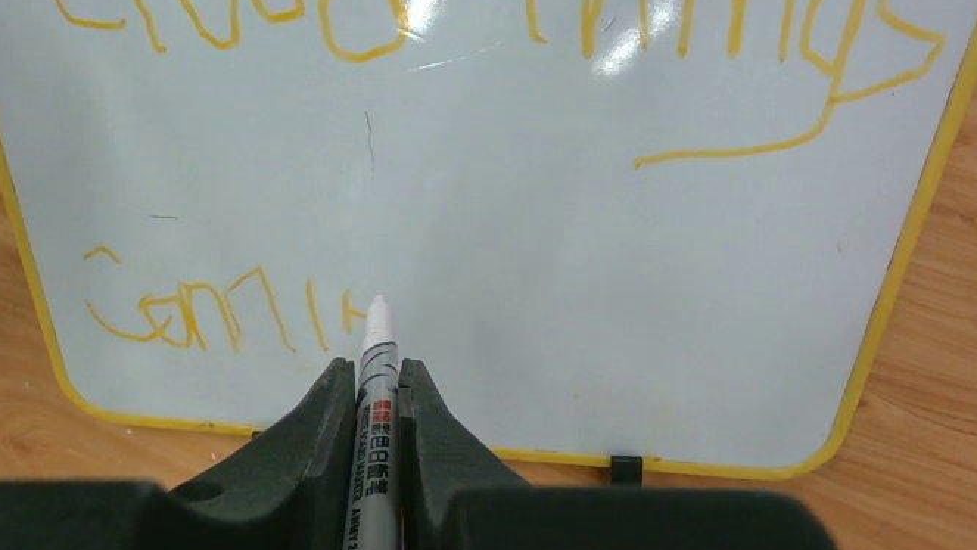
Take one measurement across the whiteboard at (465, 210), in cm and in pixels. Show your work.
Actual size: about 34.5 cm
Edges: (11, 210), (926, 210)
Size in the image = 926 - 11 = 915 px
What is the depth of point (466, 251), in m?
0.242
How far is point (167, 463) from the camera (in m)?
0.317
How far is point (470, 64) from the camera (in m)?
0.212
